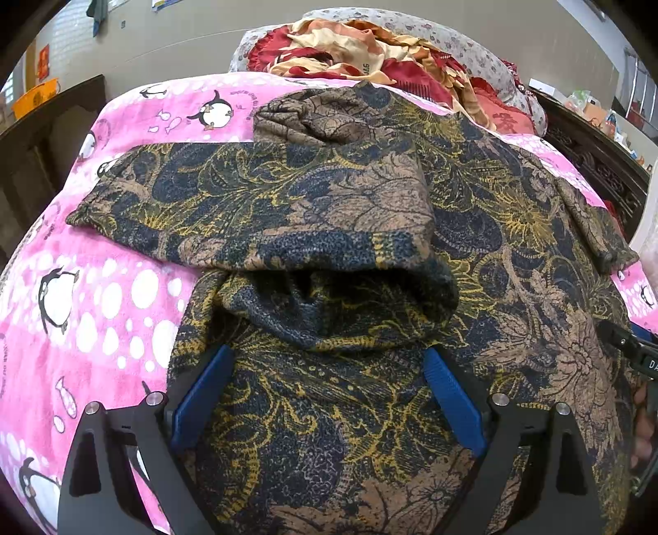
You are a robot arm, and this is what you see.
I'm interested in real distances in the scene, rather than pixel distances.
The spot at pixel [342, 394] and the spot at pixel [137, 169] are 23.3 cm apart.
In camera coordinates, the spot at pixel [327, 291] has a depth of 11.2 cm.
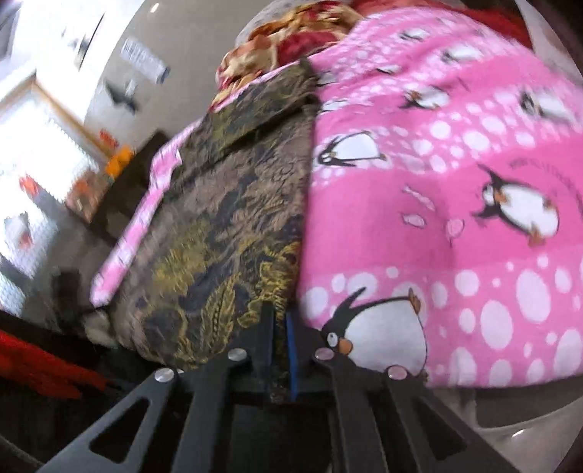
The spot at pixel [153, 186] and the spot at pixel [197, 244] are 59.5 cm apart.
In camera coordinates, the spot at pixel [197, 244] has a depth of 23.5 cm.
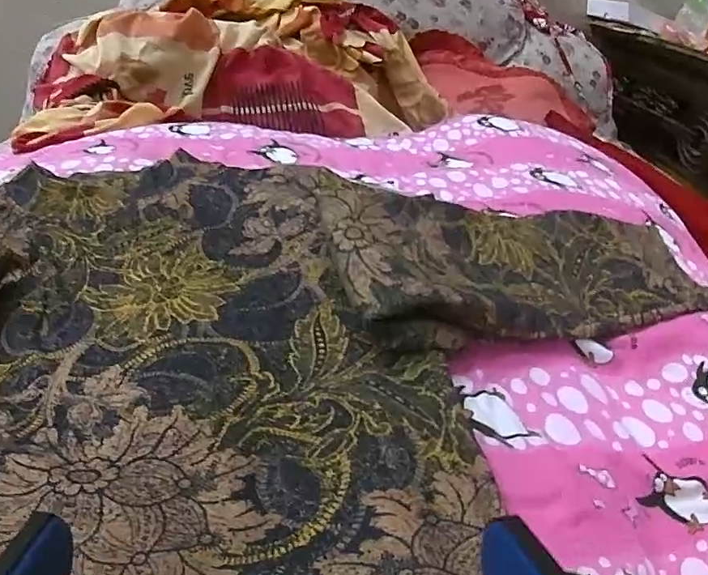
The spot at pixel [327, 441] and the spot at pixel [543, 72] are 104.6 cm apart.
In camera coordinates, the spot at pixel [543, 72] has a depth of 98.7 cm.
